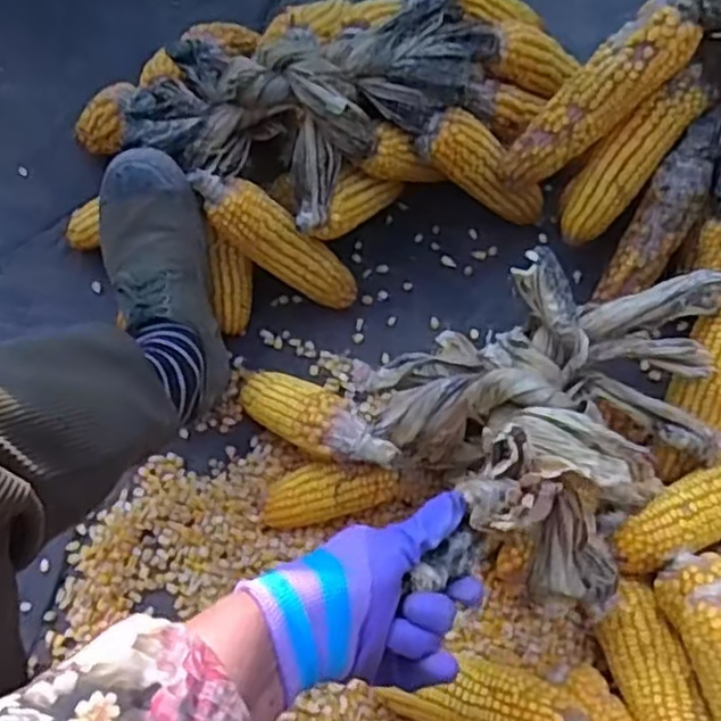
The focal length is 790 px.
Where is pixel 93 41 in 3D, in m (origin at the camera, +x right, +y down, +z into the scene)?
(-0.346, -0.414, 1.000)

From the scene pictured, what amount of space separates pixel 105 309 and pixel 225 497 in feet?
0.856

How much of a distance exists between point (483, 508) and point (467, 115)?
41.8 centimetres

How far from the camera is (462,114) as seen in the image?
747 mm

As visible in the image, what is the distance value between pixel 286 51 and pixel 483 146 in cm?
21.0

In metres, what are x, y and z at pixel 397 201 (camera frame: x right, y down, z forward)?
(0.042, -0.179, 0.886)

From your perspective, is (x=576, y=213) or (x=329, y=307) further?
(x=329, y=307)

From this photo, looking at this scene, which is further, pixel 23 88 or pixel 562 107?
pixel 23 88

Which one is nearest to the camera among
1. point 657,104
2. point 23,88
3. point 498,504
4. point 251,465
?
point 498,504

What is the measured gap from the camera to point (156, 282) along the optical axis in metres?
0.698

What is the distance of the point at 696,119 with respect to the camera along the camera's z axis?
27.70 inches

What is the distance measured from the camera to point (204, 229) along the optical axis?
2.450 feet

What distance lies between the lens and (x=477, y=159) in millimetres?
763

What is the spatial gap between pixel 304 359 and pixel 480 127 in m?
0.292

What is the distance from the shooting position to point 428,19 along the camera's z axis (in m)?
0.719

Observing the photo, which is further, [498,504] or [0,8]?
[0,8]

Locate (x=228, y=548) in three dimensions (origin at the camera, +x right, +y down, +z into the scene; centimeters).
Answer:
(-12.6, 17.8, 74.9)

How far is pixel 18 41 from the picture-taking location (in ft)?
3.319

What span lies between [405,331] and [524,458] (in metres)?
0.341

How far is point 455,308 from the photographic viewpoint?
2.746 ft

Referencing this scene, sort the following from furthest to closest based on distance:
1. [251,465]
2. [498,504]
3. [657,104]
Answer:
[251,465] → [657,104] → [498,504]

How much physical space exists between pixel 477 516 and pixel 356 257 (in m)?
0.436

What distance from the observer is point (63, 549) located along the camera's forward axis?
2.497 feet
